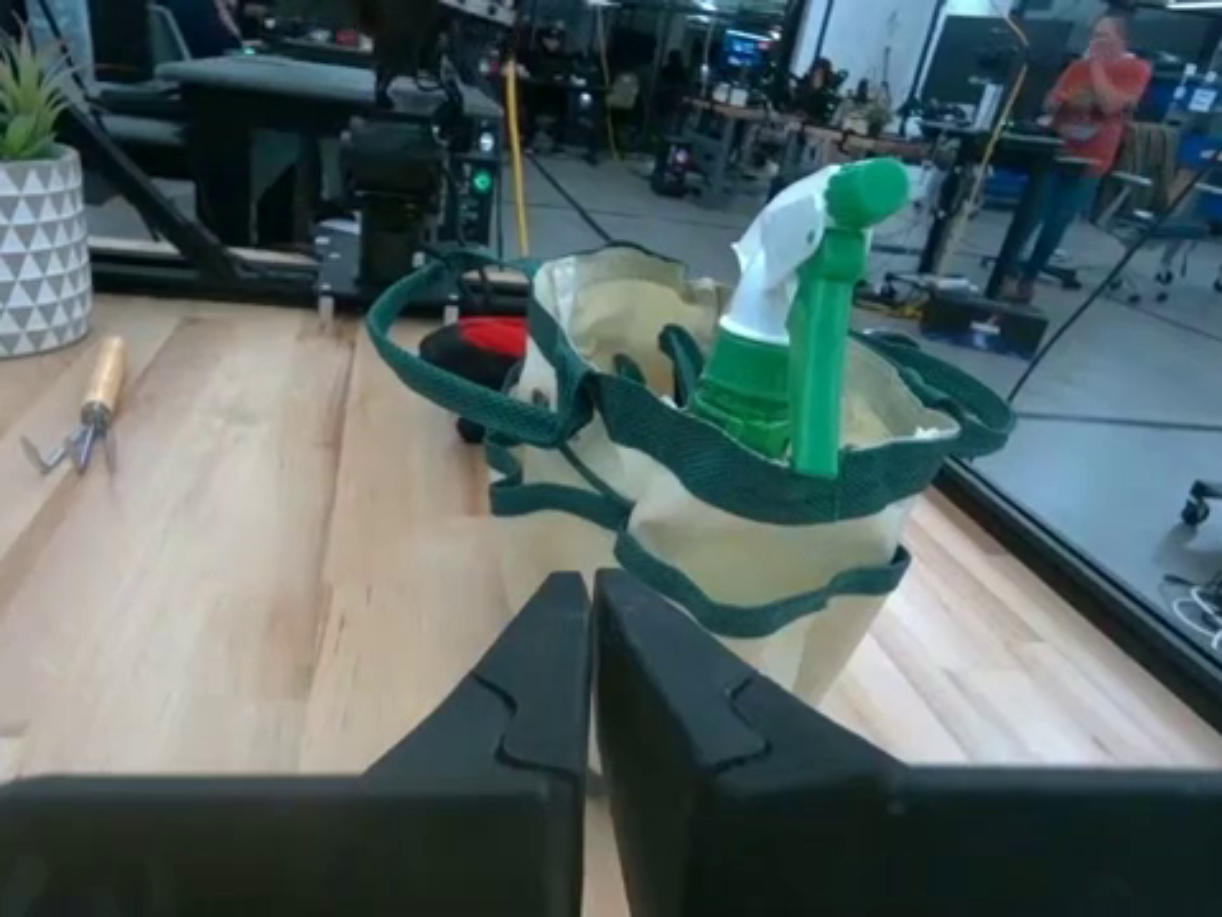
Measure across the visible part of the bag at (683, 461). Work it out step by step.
Real size ~ 17.6 cm
Opposite edges: (379, 353), (899, 538)
Apparent size = sqrt((899 - 379)**2 + (538 - 353)**2) = 552 px
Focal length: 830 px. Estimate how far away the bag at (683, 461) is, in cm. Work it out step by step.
Depth = focal length * real size / apparent size = 830 * 17.6 / 552 = 26.5 cm
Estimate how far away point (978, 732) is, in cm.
34.1
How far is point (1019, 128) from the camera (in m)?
4.025
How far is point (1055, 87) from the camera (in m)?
3.955
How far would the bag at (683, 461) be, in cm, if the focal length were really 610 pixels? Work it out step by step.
Depth = focal length * real size / apparent size = 610 * 17.6 / 552 = 19.4 cm
